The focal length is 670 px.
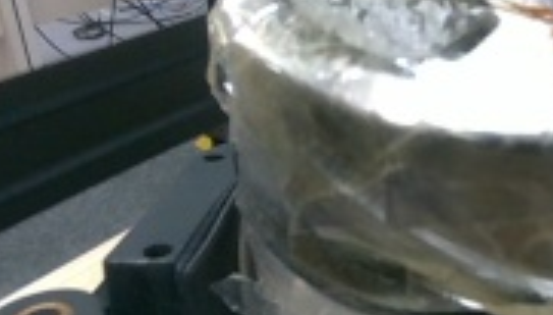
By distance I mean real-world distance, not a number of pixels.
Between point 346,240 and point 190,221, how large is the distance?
0.097 feet

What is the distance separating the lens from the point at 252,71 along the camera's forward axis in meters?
0.063

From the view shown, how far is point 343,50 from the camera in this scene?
0.061 metres

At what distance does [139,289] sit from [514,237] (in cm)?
4.5

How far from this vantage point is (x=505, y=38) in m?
0.061

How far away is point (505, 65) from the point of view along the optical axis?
57mm

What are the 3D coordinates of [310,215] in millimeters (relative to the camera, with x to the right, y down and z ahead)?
(3, 5, 63)

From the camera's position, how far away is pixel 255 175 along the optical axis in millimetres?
68

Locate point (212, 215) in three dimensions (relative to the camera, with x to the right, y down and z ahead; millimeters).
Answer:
(-8, 7, 87)

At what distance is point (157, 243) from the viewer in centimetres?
8.3

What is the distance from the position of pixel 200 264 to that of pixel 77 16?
182.8 centimetres

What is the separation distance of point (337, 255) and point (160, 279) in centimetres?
2.5

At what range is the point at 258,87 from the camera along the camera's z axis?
0.062 metres

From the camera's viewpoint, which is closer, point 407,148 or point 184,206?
point 407,148

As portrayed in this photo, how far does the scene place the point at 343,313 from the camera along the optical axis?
6.5cm

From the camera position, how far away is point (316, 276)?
6.5cm

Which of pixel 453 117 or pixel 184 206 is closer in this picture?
pixel 453 117

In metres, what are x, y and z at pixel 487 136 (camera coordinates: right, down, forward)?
(0.017, -0.002, 0.050)
